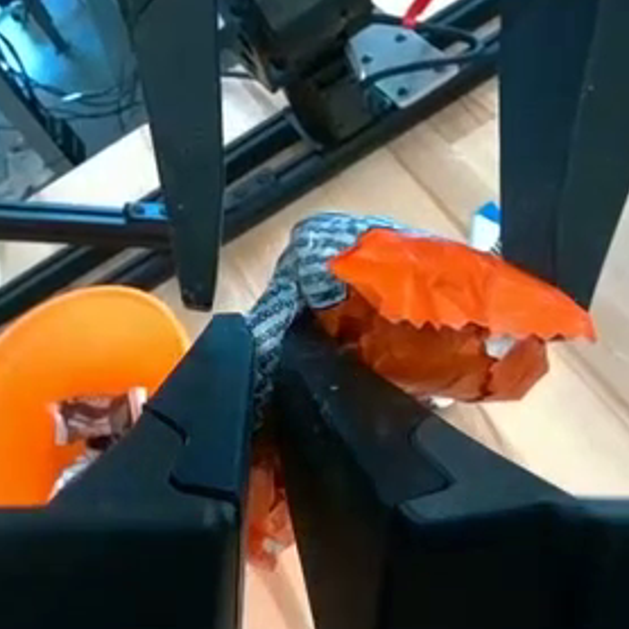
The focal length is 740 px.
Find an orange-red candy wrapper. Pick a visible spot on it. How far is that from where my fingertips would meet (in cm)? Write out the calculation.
Where the fingertips would meet: pixel (280, 359), depth ≈ 10.9 cm
Orange-red candy wrapper: pixel (421, 304), depth ≈ 9.2 cm
Forward = object depth - fingertip depth = 9.2 - 10.9 = -1.7 cm
Right of the fingertips ≈ 1.6 cm
Down from the fingertips ≈ -1.0 cm
Straight-line distance = √(forward² + right² + down²) = √((-1.7)² + 1.6² + (-1.0)²) = 2.5 cm
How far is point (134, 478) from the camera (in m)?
0.063
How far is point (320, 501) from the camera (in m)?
0.078
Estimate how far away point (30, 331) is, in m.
0.408
